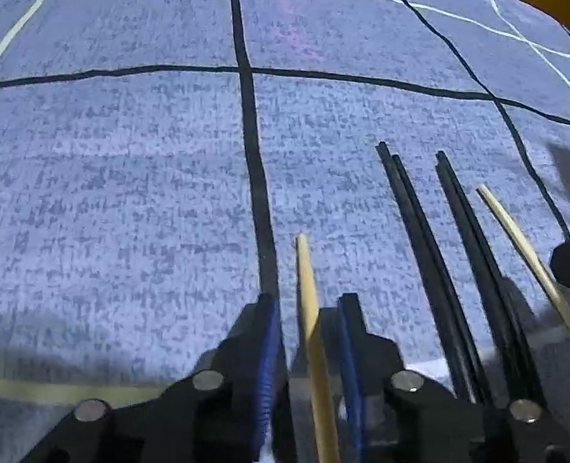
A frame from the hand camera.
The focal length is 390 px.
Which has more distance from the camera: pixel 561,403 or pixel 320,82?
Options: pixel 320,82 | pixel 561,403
pixel 320,82
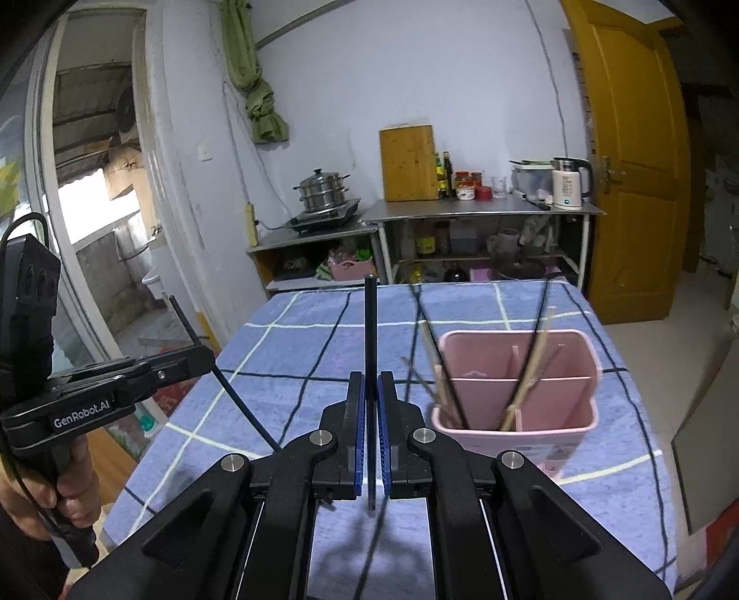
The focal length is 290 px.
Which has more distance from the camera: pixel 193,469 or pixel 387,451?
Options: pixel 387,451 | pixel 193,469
pixel 193,469
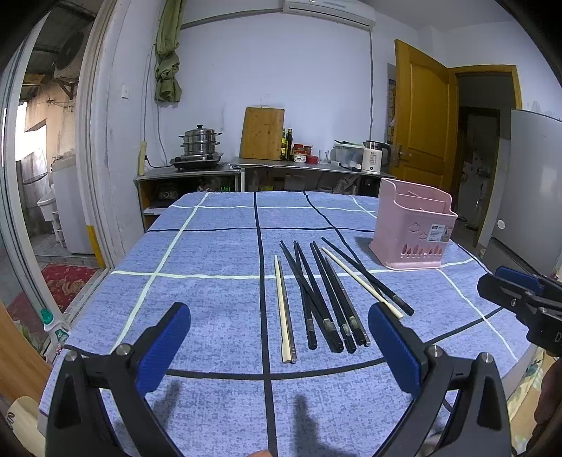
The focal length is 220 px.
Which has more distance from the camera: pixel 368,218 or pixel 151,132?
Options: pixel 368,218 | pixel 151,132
pixel 151,132
